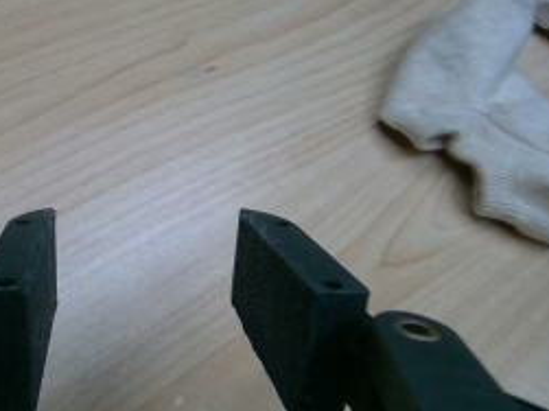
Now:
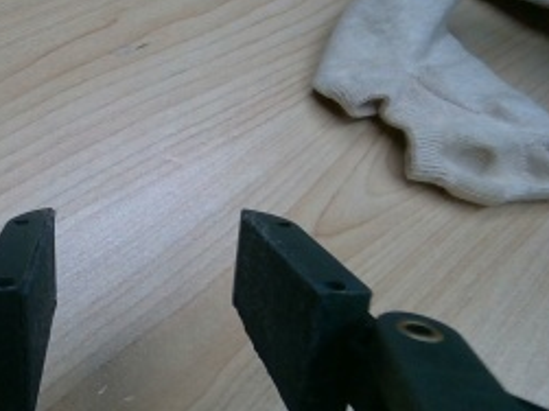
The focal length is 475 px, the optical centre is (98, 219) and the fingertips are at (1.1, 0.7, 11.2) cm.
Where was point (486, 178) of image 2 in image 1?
out of view
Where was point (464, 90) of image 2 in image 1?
[534, 130]
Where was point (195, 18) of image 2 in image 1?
[262, 44]
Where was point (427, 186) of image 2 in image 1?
[496, 223]
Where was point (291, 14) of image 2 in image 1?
[357, 45]
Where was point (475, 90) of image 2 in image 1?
[545, 130]
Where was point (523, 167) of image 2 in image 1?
out of view
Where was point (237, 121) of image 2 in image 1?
[304, 147]
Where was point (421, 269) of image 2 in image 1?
[489, 306]
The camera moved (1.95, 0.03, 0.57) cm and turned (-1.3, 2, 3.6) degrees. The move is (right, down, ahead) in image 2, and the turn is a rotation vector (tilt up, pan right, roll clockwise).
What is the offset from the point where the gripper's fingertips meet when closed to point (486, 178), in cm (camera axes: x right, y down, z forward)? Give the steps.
Same point in image 1: out of view, so can't triangulate
Depth by eye ≈ 17.1 cm
Right of the camera ≈ 14.2 cm
Down from the camera ≈ -1.5 cm
From the fingertips = (right, down, depth) - fingertips = (14.2, -1.5, 17.1) - (1.1, 0.7, 11.2) = (13.1, -2.2, 5.9) cm
Between the fingers? no
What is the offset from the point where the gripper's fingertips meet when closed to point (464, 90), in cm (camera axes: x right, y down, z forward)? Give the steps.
Same point in image 1: (534, 130)
Lens distortion: small
With the camera's turn undone = (534, 130) rotated by (1.3, -2, -3.6) degrees = (500, 96)
Parallax in x = 500 - 464 = 36 px
Pixels from centre = 500 - 98 = 402 px
Depth = (focal length · move right - pixels from centre · move ahead) / parallax = (475 · 1.95 - 402 · 0.57) / 36 = (926.25 - 229.14) / 36 = 697.11 / 36 = 19.4 cm
Right of the camera ≈ 15.2 cm
Down from the camera ≈ -5.3 cm
From the fingertips = (right, down, depth) - fingertips = (15.2, -5.3, 19.4) - (1.1, 0.7, 11.2) = (14.1, -6.0, 8.2) cm
Between the fingers? no
